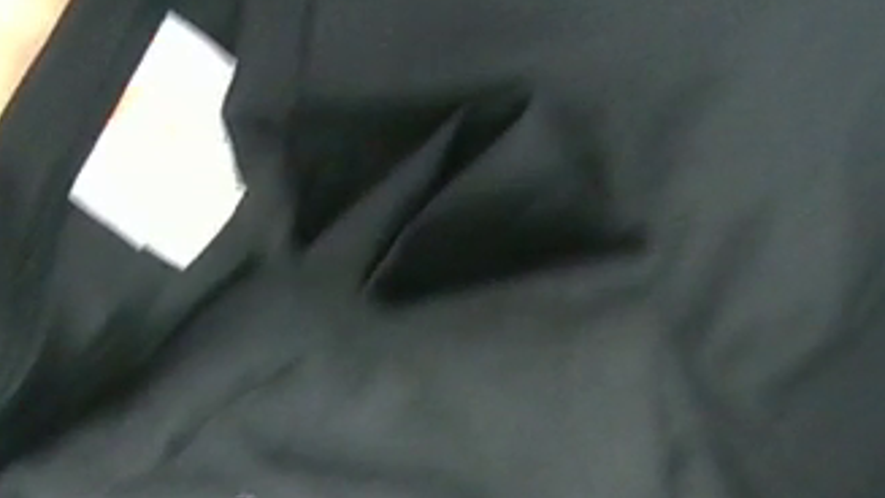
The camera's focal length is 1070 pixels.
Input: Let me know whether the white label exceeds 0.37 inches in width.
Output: yes
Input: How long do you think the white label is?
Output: 1.3 inches
